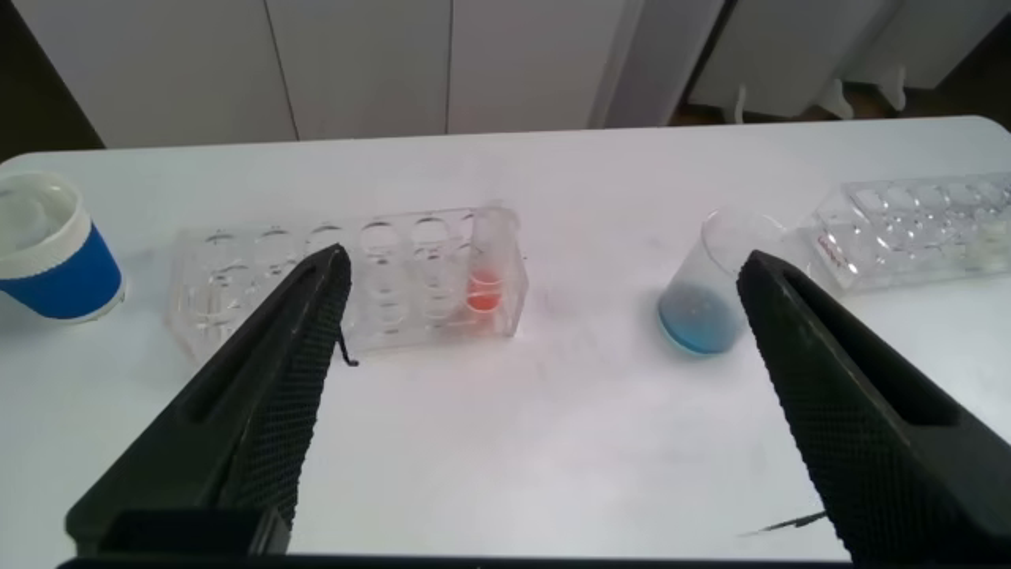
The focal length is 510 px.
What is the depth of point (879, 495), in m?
0.075
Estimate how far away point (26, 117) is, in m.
1.548
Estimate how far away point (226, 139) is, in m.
1.236
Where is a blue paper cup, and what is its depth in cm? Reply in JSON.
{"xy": [57, 255], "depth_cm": 32.5}
